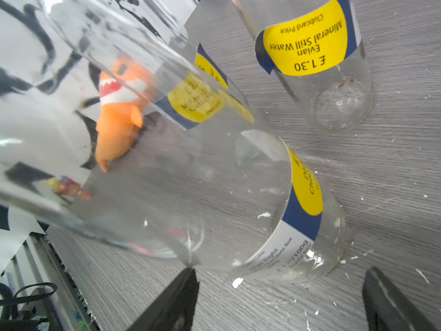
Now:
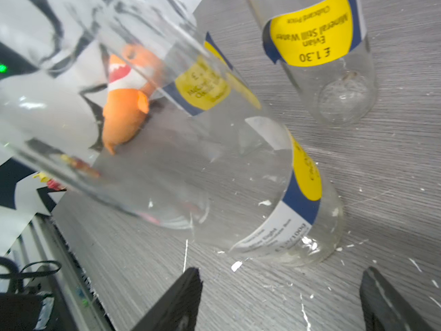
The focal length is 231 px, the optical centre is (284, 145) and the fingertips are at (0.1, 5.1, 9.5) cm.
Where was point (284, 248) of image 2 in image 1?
[286, 267]
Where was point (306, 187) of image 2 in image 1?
[307, 202]
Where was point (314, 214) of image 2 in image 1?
[315, 229]
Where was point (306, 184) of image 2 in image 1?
[306, 199]
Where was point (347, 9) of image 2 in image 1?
[341, 16]
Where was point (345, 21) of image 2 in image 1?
[340, 29]
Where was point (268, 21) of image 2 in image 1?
[260, 32]
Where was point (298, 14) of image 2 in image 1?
[291, 23]
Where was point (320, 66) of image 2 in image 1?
[316, 74]
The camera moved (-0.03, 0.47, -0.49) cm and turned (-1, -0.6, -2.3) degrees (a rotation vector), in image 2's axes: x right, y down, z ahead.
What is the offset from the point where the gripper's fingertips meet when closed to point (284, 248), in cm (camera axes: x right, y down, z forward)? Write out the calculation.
In image 1: (286, 267)
Lens distortion: small
With the camera's turn undone = (286, 267) rotated by (1, 0.6, 2.3) degrees = (284, 262)
Shift in y = 262 - 248 = 14 px
Pixels from centre = 262 - 145 = 117 px
Depth = (focal length * move down - pixels from centre * move ahead) / shift = (231 * 0.47 - 117 * (-0.49)) / 14 = (108.57 - (-57.33)) / 14 = 165.9 / 14 = 11.8 cm
Right of the camera ~ 0.0 cm
Down from the camera ~ 4.9 cm
Offset = (right, down, depth) - fingertips = (0.0, 4.9, 11.8) - (0.1, 5.1, 9.5) = (-0.1, -0.2, 2.3) cm
Between the fingers? no
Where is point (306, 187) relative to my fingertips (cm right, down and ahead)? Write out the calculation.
In image 1: (307, 202)
Lens distortion: small, but non-square pixels can throw off triangulation
Estimated depth ~ 12.3 cm
Right of the camera = (x - centre x) * depth / focal length = (306 - 284) * 12.3 / 231 = 1.2 cm
Down from the camera = (y - centre y) * depth / focal length = (187 - 145) * 12.3 / 231 = 2.2 cm
Offset = (right, down, depth) - fingertips = (1.2, 2.2, 12.3) - (0.1, 5.1, 9.5) = (1.1, -2.9, 2.8) cm
Between the fingers? no
